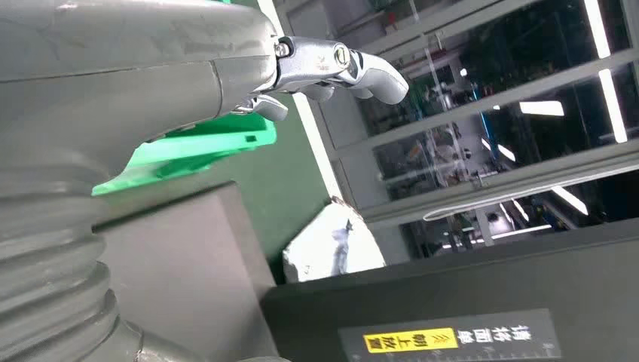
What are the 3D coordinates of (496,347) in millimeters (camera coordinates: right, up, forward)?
(151, -140, 274)

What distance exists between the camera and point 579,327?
0.248 metres

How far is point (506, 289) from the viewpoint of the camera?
0.262 m

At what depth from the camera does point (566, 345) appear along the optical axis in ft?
0.833

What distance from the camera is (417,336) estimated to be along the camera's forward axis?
0.980 feet

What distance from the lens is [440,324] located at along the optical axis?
28.8cm

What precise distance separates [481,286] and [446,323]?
0.157ft

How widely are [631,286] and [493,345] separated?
0.108 meters

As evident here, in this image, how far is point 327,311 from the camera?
33.0 centimetres

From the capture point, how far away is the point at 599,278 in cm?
23.8

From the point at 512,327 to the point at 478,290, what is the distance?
0.130 feet

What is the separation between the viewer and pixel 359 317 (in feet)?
1.043

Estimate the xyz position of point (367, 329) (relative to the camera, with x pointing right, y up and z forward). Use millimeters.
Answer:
(47, -143, 317)

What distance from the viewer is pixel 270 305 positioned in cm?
35.6

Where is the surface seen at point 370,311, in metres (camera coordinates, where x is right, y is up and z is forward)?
(0.049, -0.124, 0.312)
